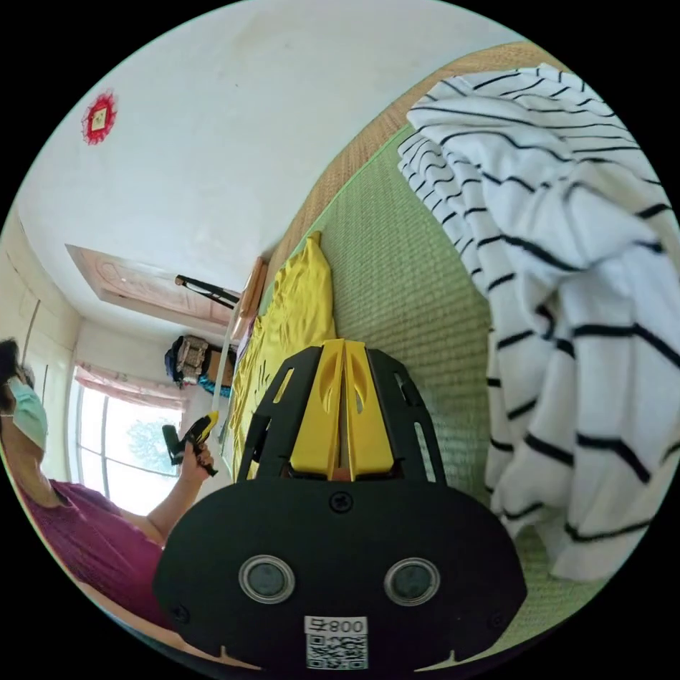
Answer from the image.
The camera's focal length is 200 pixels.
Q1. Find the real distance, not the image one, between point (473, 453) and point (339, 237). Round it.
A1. 0.33 metres

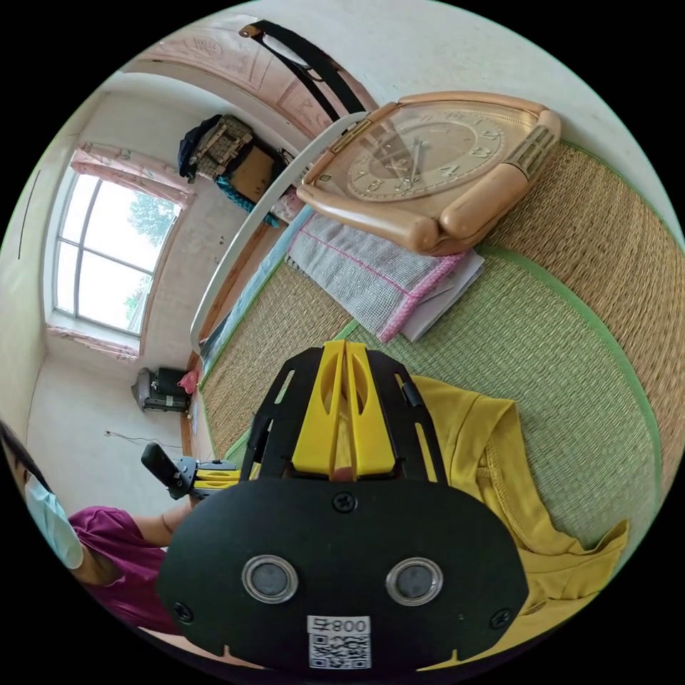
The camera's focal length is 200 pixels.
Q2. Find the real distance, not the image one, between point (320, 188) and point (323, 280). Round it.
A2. 0.18 metres

